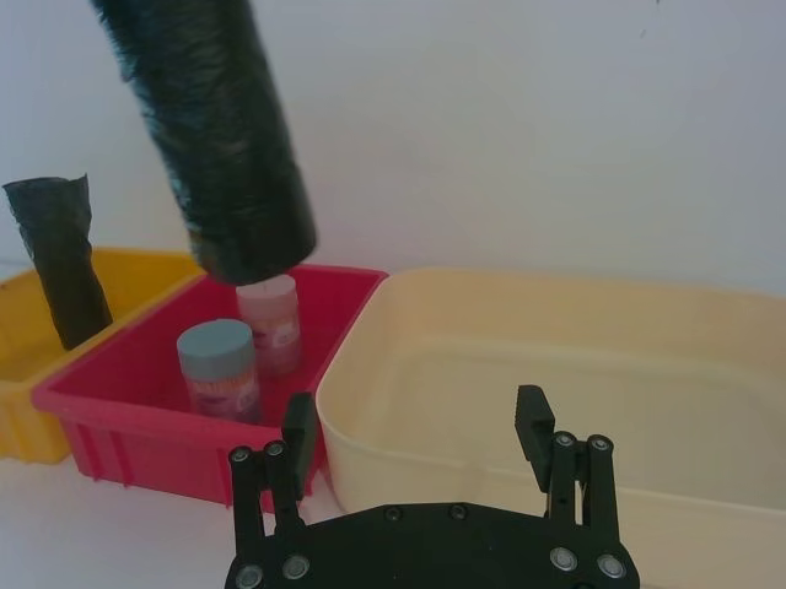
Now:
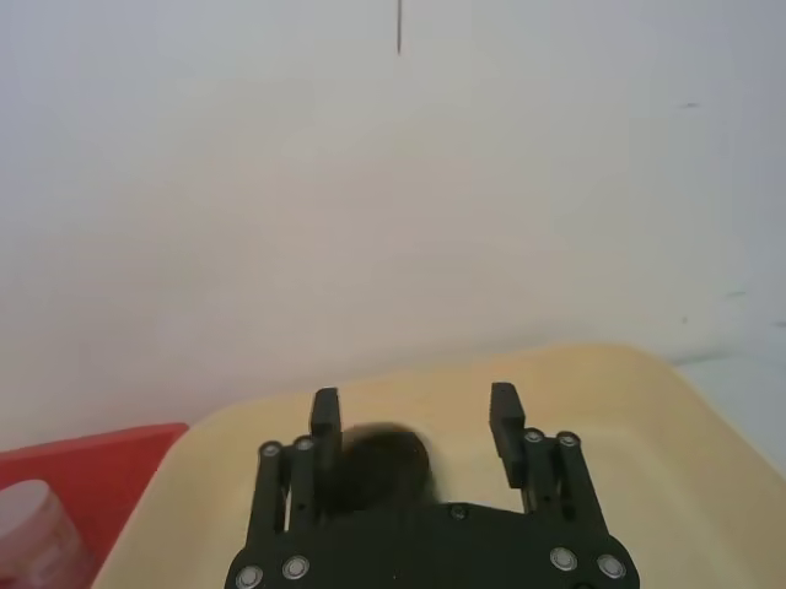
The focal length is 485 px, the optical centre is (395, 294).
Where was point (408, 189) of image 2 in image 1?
[619, 105]
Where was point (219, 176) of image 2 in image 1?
[458, 62]
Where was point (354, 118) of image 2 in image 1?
[593, 30]
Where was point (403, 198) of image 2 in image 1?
[612, 113]
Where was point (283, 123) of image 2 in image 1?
[529, 24]
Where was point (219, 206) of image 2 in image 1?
[449, 90]
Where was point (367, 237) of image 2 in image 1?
[567, 143]
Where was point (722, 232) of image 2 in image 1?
out of view
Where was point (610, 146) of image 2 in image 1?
out of view
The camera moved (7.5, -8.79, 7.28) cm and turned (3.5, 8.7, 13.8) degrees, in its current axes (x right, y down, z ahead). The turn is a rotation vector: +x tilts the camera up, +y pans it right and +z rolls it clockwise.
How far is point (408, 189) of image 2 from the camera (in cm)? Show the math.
Match in image 1: (619, 105)
Lens distortion: small
Without the rotation = (619, 105) rotated by (-3.5, -8.7, -13.8) degrees = (488, 111)
Shift in x = 488 − 408 = 80 px
Pixels from centre = 488 − 395 = 93 px
Depth = (focal length × move right − pixels from centre × move ahead) / shift = (485 × 7.5 − 93 × 7.28) / 80 = (3637.5 − 677.04) / 80 = 2960.46 / 80 = 37.0 cm
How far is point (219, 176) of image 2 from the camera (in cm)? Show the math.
Match in image 1: (458, 62)
Lens distortion: small
Without the rotation = (458, 62) rotated by (-3.5, -8.7, -13.8) degrees = (332, 98)
Shift in x = 332 − 219 = 113 px
Pixels from centre = 332 − 395 = -63 px
Depth = (focal length × move right − pixels from centre × move ahead) / shift = (485 × 7.5 − (-63) × 7.28) / 113 = (3637.5 − (-458.64)) / 113 = 4096.14 / 113 = 36.2 cm
